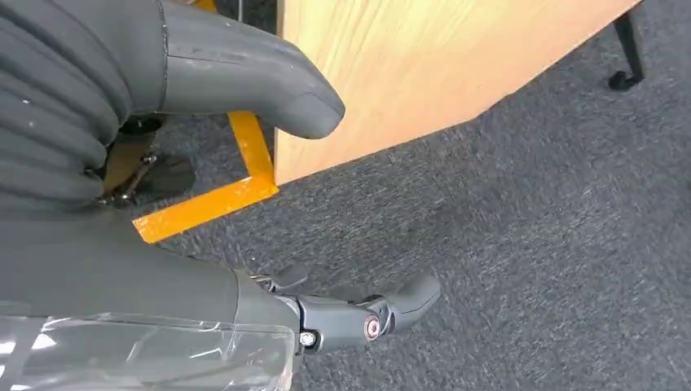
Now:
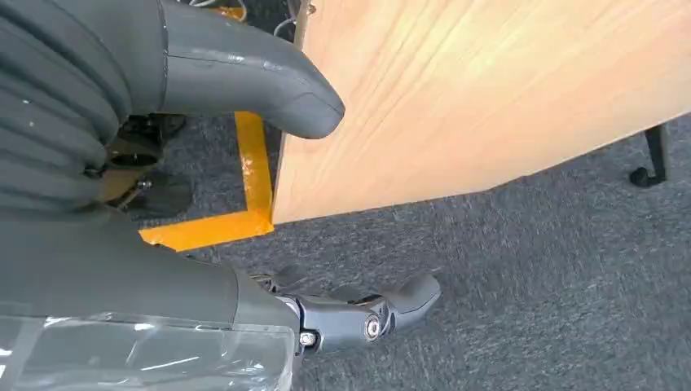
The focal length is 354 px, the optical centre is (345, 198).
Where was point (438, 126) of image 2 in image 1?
[418, 37]
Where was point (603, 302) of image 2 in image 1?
[599, 205]
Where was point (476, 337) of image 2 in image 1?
[486, 257]
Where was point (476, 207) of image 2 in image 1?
[466, 136]
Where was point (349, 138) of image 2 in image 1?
[338, 62]
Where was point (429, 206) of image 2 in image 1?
[422, 143]
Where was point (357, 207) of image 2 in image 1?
[353, 154]
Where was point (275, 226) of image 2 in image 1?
[278, 187]
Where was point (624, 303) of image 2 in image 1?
[619, 202]
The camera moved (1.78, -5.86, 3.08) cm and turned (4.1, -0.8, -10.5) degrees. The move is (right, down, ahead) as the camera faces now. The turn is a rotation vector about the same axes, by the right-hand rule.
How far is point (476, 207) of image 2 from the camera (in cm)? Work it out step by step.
Match in image 1: (466, 136)
Lens distortion: small
Without the rotation = (466, 136) rotated by (-4.1, 0.8, 10.5) degrees = (478, 185)
Parallax in y = 185 - 207 = -22 px
Pixels from centre = 185 - 198 = -13 px
Depth = (focal length * move down - pixels from centre * move ahead) / parallax = (354 * (-5.86) - (-13) * 3.08) / (-22) = (-2074.44 - (-40.04)) / (-22) = -2034.4 / (-22) = 92.5 cm
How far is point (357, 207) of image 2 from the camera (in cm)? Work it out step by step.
Match in image 1: (353, 154)
Lens distortion: small
Without the rotation = (353, 154) rotated by (-4.1, 0.8, 10.5) degrees = (363, 182)
Parallax in y = 182 - 207 = -25 px
Pixels from centre = 182 - 198 = -16 px
Depth = (focal length * move down - pixels from centre * move ahead) / parallax = (354 * (-5.86) - (-16) * 3.08) / (-25) = (-2074.44 - (-49.28)) / (-25) = -2025.16 / (-25) = 81.0 cm
